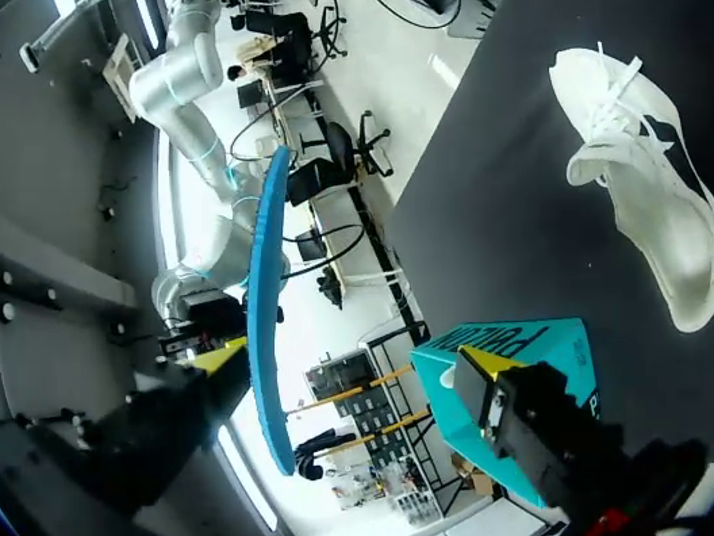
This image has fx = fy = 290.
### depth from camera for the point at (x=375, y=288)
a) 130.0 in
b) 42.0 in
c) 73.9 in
a)

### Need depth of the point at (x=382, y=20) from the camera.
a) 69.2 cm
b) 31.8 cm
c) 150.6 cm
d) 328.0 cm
c)

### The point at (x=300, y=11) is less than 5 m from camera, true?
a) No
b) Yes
b)

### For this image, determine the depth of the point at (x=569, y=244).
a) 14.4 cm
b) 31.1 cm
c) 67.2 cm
b)

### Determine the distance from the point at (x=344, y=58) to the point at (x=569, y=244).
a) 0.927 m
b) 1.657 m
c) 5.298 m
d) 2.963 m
d)

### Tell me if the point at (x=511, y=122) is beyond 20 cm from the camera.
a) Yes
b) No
a)

